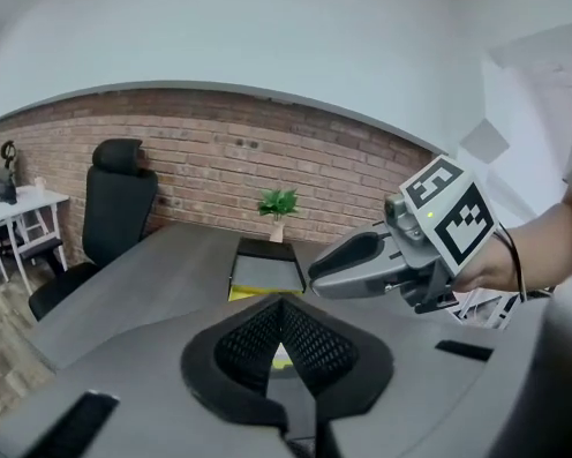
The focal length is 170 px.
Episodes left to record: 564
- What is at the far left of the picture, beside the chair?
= It is a white table with some dark items on it.
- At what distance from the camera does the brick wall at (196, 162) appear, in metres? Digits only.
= 0.773
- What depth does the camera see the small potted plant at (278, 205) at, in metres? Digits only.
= 0.656
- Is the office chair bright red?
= No, the office chair is black.
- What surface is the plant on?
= It is on a grey tabletop.
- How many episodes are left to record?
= 564 episodes
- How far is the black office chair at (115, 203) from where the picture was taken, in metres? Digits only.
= 0.660
